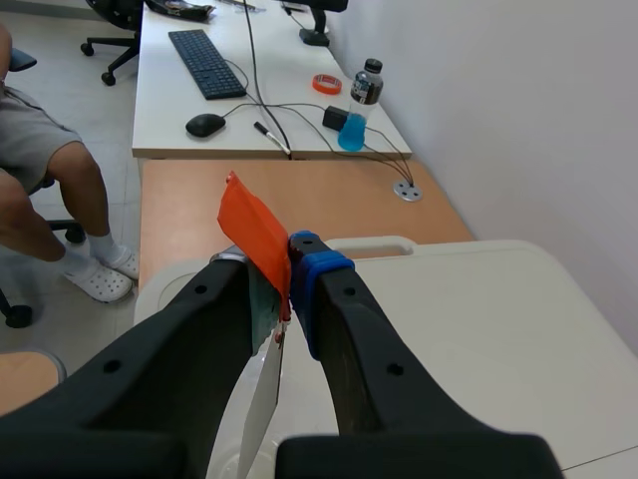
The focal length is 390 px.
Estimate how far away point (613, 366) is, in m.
0.434
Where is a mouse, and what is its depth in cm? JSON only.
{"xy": [202, 125], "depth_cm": 89.5}
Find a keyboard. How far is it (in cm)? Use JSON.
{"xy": [206, 65], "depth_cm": 110.1}
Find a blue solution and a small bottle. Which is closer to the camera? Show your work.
Blue solution: at (353, 132), depth ≈ 97.3 cm
Small bottle: at (369, 82), depth ≈ 86.4 cm
Depths: 86.4 < 97.3
Closer: small bottle
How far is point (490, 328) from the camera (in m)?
0.436
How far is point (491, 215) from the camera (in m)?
0.835
